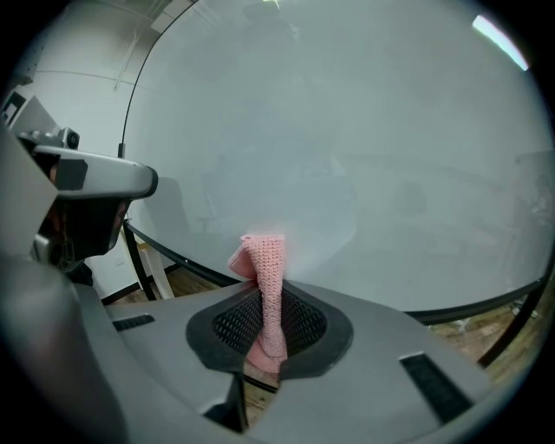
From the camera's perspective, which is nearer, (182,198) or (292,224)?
(292,224)

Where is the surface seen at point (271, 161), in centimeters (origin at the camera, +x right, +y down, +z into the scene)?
(-0.4, -4.4, 9.6)

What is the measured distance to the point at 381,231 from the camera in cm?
7.2

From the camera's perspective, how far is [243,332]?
6.9 centimetres

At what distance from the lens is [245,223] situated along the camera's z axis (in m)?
0.11

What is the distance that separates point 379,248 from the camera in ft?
0.24

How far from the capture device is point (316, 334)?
58 millimetres

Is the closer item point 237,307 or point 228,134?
point 237,307

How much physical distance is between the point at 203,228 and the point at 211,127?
11.3cm

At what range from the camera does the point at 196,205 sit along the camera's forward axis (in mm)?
137

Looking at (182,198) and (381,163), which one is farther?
(182,198)

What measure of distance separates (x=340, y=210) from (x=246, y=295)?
84 mm

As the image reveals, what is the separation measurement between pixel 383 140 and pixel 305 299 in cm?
11.4

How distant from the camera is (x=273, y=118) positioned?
90 millimetres

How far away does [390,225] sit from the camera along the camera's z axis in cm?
6.9

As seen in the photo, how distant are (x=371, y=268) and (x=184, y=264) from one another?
8.64 inches

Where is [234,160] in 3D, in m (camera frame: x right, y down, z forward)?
(-0.038, -0.052, 0.109)
